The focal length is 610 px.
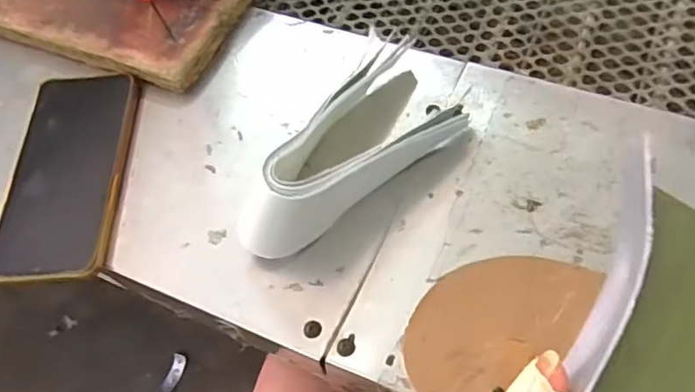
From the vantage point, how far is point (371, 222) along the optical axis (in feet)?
1.260

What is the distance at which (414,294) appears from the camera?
14.21 inches

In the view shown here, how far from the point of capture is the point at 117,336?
113.6 centimetres

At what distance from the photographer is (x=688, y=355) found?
17.2 centimetres

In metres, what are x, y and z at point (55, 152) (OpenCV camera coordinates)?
(-0.209, -0.031, 0.449)

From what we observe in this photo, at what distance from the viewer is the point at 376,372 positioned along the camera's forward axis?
339 mm

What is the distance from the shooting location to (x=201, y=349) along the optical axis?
110.6cm

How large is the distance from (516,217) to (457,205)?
3.7 cm

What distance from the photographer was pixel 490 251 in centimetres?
36.8

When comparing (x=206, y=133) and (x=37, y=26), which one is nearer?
(x=206, y=133)

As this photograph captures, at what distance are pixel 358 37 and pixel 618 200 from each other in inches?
8.87

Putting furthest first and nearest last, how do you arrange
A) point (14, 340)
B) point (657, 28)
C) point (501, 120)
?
point (14, 340), point (657, 28), point (501, 120)

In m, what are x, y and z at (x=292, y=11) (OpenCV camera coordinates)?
(-0.045, -0.154, 0.513)

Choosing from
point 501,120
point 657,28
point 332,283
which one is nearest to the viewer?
point 332,283

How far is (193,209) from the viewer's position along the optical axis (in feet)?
1.344

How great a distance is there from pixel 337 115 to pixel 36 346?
97.0cm

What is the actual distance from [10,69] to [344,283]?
1.089 ft

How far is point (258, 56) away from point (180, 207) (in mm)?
134

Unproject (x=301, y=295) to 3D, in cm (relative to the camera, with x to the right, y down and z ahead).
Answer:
(-2.7, 5.9, 37.1)

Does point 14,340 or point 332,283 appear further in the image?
point 14,340

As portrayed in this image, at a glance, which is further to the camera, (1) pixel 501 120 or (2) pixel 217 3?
(2) pixel 217 3

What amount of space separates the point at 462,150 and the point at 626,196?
4.14 inches

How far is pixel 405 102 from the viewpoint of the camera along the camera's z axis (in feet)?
1.448
